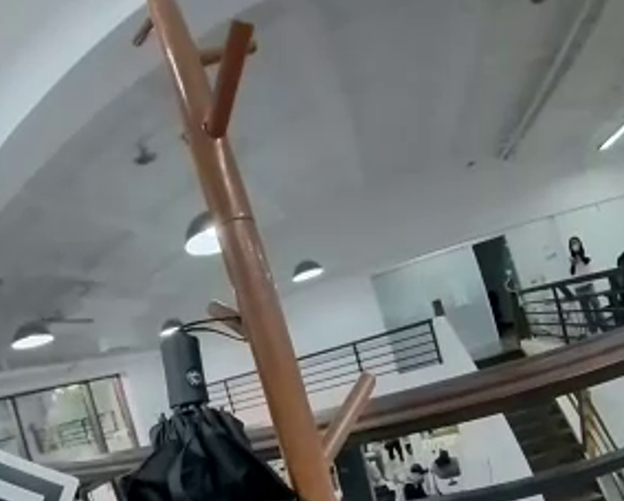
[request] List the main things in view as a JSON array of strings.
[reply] ["wooden coat stand", "black umbrella", "ceiling lamps", "railings", "stairs", "windows", "person"]
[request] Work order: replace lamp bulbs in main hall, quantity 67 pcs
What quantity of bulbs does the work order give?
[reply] 67 pcs
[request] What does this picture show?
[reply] A tilted view of a bright indoor space shows a wooden coat stand with a black umbrella hanging from it, with ceiling lamps, railings, stairs and a person on an upper level behind.
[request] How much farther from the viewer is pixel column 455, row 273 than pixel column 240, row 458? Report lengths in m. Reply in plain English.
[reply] By about 5.9 metres.
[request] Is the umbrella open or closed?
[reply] The umbrella is closed.
